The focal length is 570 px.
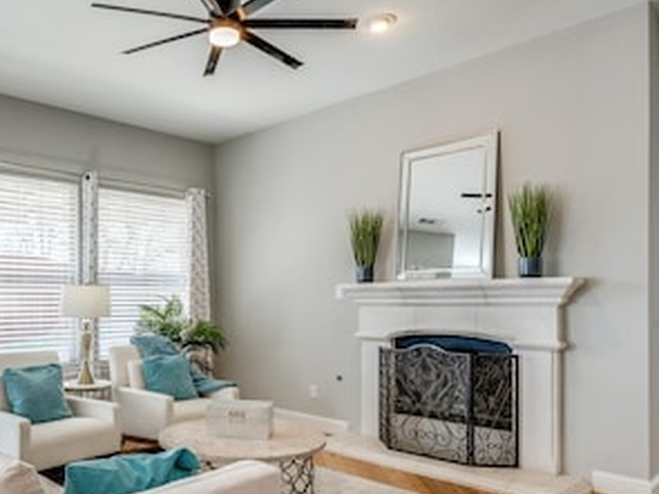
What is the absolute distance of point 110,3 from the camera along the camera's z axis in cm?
323

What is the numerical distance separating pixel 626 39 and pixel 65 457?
13.9 ft

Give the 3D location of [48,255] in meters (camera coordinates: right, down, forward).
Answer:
(-2.52, 0.08, 4.67)

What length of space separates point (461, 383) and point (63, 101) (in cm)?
397

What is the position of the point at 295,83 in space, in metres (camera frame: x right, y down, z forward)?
(-0.32, -1.29, 4.74)

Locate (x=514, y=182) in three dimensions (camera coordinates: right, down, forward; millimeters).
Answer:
(1208, -413, 4290)

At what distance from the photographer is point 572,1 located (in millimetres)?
3801

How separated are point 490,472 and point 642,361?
43.9 inches

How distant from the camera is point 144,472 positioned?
1341mm

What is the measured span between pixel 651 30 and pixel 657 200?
3.26 ft

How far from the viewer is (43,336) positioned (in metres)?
4.57

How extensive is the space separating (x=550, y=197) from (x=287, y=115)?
2496 mm

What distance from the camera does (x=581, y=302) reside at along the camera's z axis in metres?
3.96

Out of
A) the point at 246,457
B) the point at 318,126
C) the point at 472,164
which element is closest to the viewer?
the point at 246,457

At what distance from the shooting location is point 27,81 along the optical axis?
4238 mm

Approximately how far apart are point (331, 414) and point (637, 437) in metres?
2.32

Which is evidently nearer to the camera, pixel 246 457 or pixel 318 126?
pixel 246 457

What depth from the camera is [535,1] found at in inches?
148

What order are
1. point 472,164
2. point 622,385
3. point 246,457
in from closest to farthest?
point 246,457
point 622,385
point 472,164

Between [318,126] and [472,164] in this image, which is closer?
[472,164]

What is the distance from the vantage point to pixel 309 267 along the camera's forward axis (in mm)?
5386

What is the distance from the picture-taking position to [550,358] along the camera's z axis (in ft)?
13.0

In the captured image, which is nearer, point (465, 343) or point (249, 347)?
point (465, 343)
